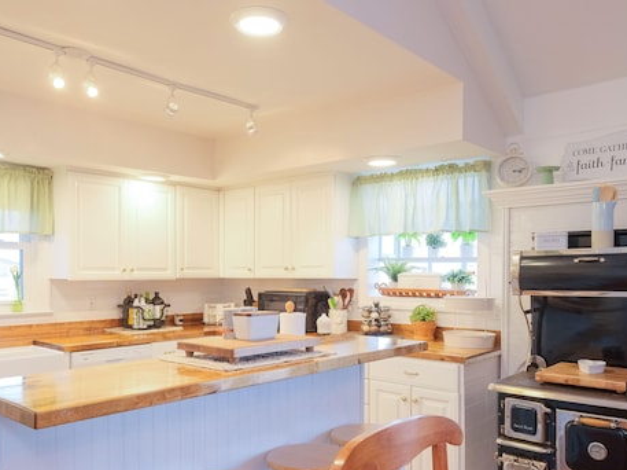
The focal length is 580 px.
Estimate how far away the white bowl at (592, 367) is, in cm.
270.2
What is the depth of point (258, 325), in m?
1.987
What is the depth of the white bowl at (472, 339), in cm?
350.8
